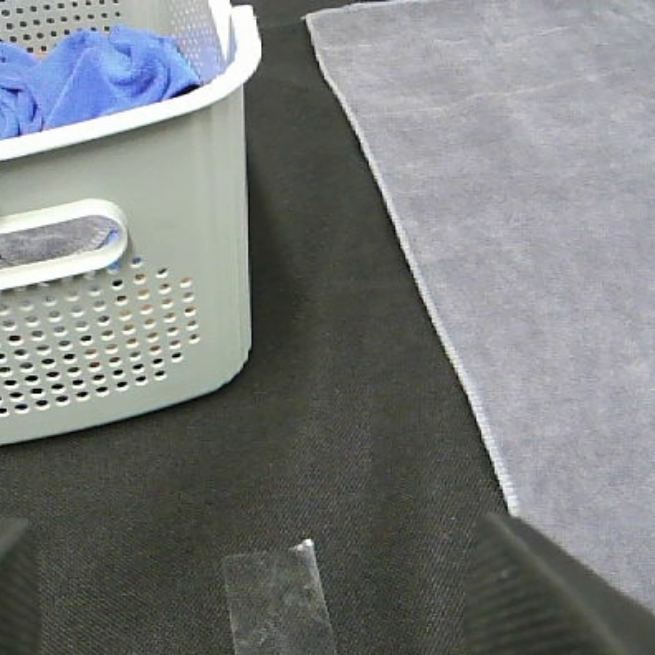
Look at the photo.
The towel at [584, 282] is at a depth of 49.5 centimetres.
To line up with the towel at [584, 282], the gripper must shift right.
